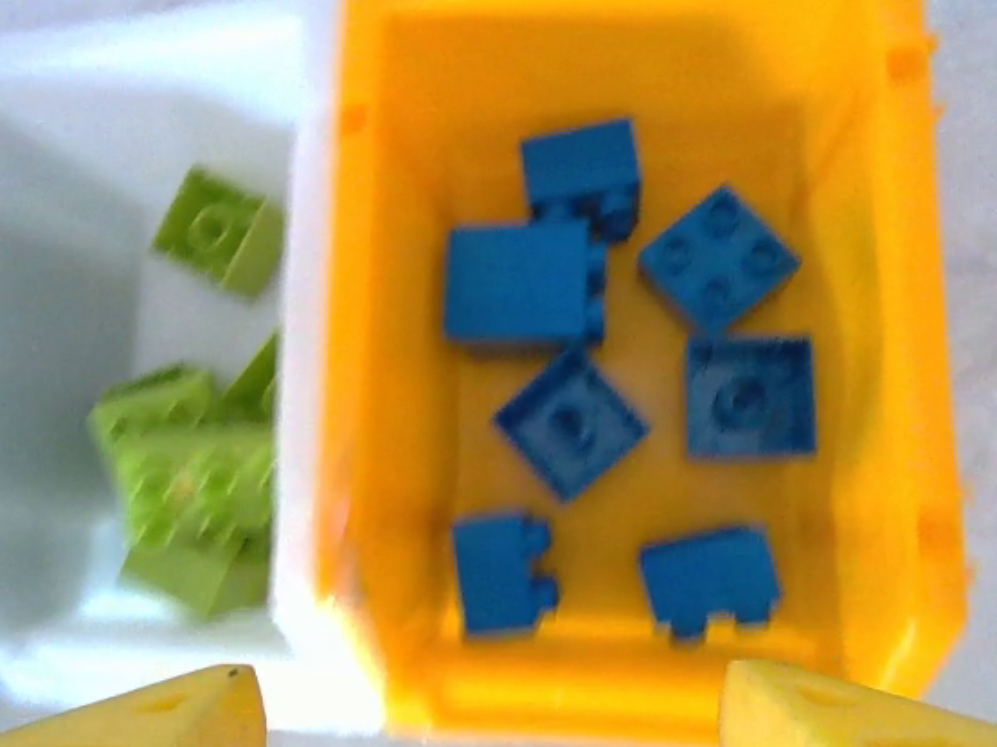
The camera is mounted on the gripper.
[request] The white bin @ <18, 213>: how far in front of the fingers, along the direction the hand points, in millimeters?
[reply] 144 millimeters
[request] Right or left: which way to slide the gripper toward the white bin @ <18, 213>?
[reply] left
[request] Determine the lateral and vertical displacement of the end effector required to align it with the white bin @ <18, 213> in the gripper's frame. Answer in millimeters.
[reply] left by 136 millimeters, up by 40 millimeters
